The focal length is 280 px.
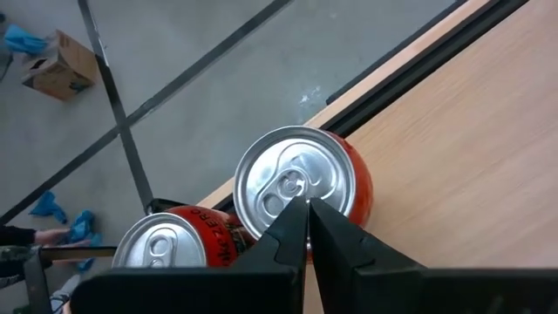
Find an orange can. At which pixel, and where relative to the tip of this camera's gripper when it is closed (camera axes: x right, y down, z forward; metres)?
(301, 187), offset (-0.002, -0.008, 0.007)

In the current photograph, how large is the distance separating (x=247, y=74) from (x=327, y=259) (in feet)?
4.629

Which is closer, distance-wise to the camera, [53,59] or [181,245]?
[181,245]

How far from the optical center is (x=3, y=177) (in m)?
1.835

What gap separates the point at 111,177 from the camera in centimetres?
152.4

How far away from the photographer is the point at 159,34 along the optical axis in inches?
67.01

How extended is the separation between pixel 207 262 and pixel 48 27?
9.366 ft

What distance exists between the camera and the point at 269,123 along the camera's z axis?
4.207 ft

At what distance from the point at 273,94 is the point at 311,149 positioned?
1.239 m

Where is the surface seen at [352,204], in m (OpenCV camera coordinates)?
(0.027, 0.017, 0.108)

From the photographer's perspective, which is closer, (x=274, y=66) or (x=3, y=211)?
(x=274, y=66)

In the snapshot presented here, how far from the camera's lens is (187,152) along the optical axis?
1396mm

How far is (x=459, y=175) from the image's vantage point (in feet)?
0.679

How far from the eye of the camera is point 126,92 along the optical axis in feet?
5.451

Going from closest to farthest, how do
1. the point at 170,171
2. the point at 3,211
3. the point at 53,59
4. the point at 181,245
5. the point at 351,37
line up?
the point at 181,245, the point at 351,37, the point at 170,171, the point at 53,59, the point at 3,211

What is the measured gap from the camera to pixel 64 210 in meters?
1.581

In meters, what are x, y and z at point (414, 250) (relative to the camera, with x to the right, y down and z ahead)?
(0.096, 0.066, 0.203)

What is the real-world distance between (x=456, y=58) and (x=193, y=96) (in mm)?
1416
